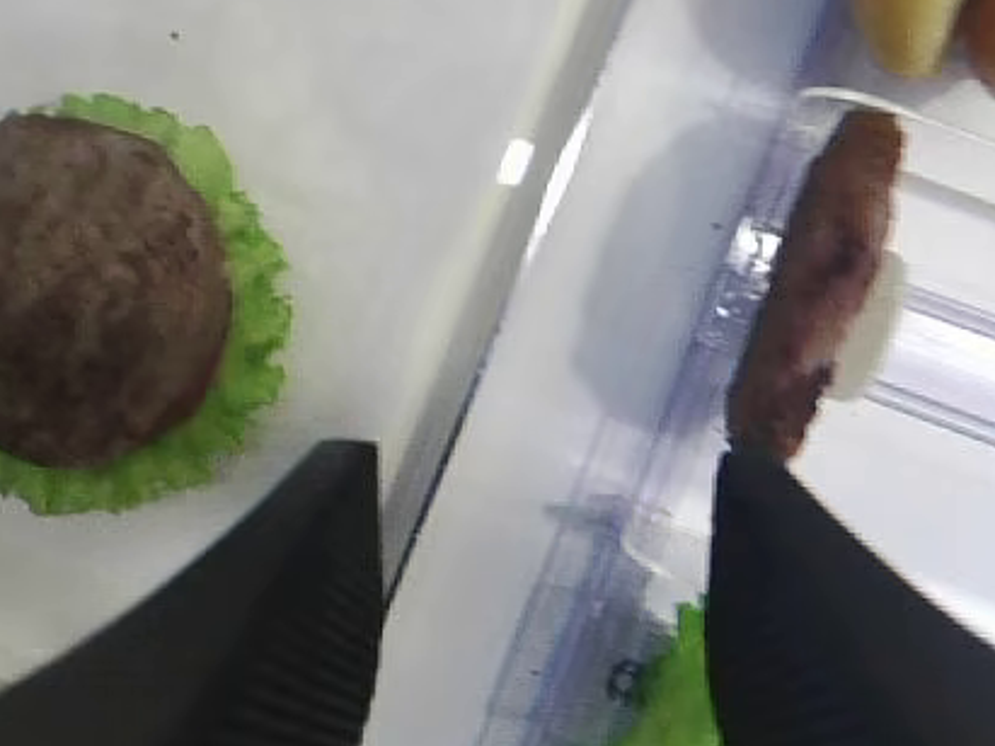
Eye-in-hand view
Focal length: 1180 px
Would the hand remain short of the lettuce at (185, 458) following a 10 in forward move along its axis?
nope

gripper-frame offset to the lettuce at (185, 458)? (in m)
0.102 m to the left, 0.101 m down, 0.179 m forward

